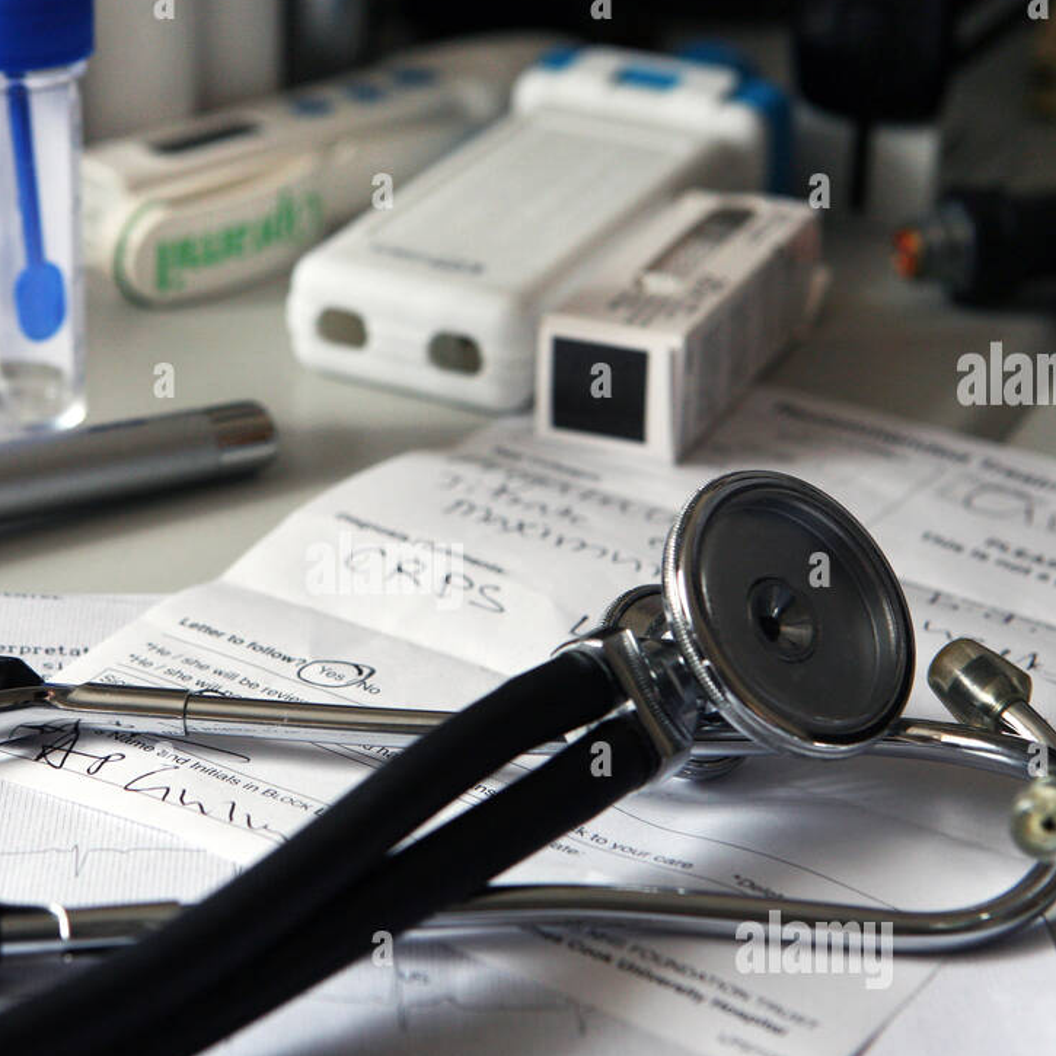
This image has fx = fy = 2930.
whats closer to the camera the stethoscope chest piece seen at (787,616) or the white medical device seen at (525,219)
The stethoscope chest piece.
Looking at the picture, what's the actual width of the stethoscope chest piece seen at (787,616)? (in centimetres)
Roughly 4.8 centimetres.
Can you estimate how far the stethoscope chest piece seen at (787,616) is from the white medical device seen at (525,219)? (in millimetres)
Roughly 191 millimetres.
